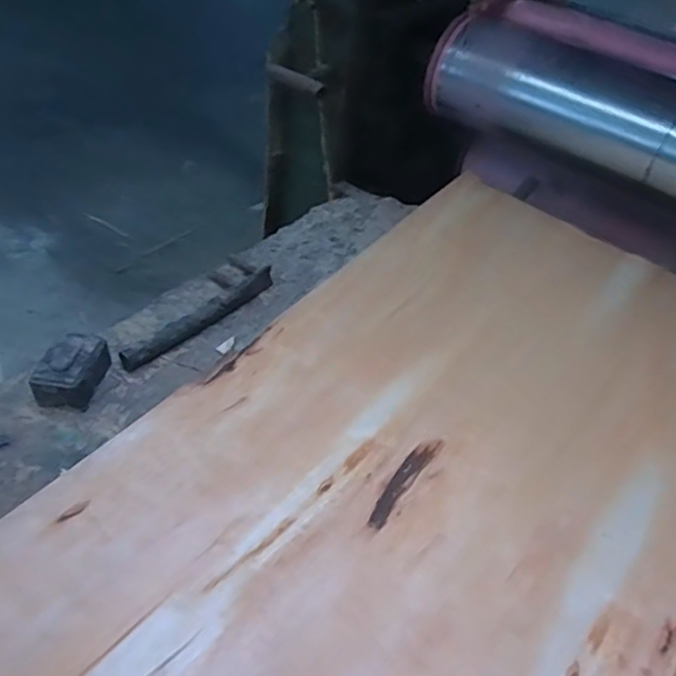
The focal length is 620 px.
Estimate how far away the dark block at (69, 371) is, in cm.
92.3
